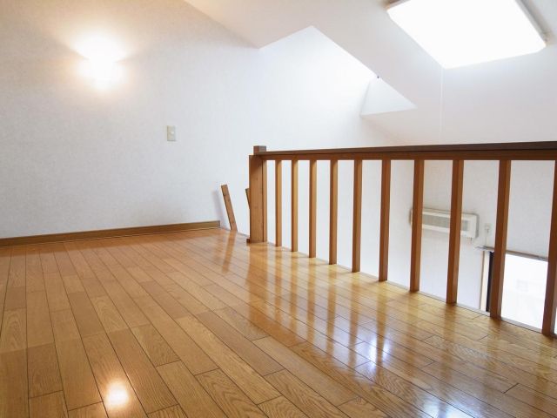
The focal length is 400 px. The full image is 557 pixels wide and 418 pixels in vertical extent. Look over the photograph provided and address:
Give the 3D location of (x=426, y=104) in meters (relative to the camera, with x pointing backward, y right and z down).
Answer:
(-4.25, 1.58, -1.11)

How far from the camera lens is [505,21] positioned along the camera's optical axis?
2.88 meters

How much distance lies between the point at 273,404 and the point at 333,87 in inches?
165

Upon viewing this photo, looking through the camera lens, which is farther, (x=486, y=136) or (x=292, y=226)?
(x=486, y=136)

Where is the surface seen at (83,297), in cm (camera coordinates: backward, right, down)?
(-197, -97, 44)

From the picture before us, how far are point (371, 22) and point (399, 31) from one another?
0.25m

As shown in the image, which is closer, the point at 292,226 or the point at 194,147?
the point at 292,226

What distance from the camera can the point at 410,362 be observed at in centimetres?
131

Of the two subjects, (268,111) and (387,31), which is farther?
(268,111)

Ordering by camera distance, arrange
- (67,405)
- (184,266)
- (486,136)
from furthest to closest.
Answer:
(486,136) > (184,266) > (67,405)

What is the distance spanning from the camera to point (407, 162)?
5.60m

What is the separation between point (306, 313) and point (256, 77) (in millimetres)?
2997

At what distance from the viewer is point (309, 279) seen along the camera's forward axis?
2.24m

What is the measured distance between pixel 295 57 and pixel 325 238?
2090 millimetres

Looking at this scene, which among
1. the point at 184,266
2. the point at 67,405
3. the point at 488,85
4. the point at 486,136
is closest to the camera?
the point at 67,405

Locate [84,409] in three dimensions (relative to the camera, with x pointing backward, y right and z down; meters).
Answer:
(-1.07, -0.52, 0.54)

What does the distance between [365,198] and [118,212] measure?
311cm

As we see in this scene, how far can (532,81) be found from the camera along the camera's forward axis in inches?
133

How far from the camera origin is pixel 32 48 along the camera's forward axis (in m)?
3.03

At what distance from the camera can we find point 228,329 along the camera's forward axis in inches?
62.4

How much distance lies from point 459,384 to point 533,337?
53cm

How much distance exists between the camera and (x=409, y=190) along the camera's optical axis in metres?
5.82

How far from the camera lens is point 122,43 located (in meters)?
3.38
